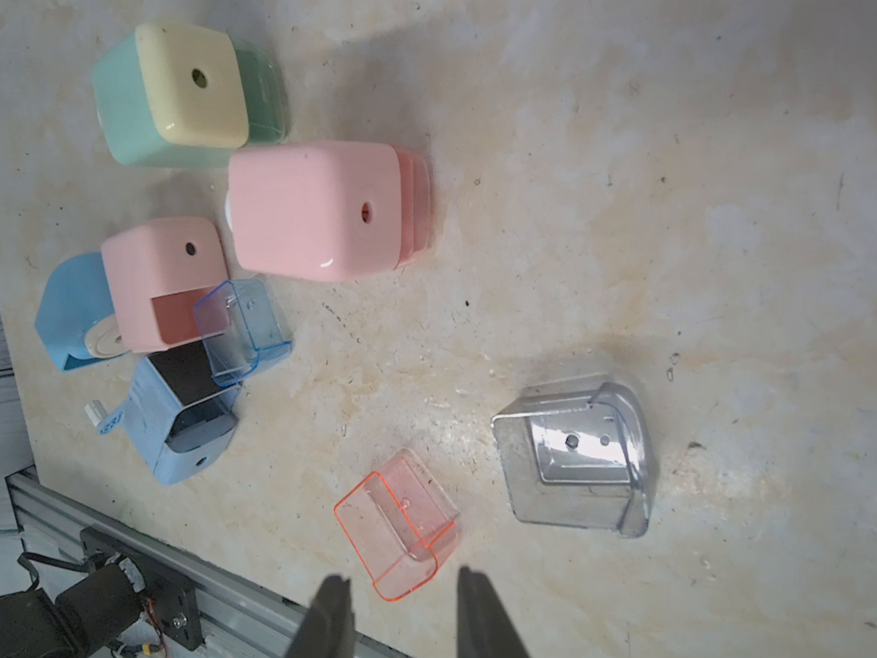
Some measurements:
To line up with the small pink sharpener @ (166,266), the gripper must shift left.
Measured from the fingertips, the pencil sharpener @ (191,96) is 22.8 centimetres away.
The fingertips would come level with the small pink sharpener @ (166,266) after a forward move of 22.2 centimetres.
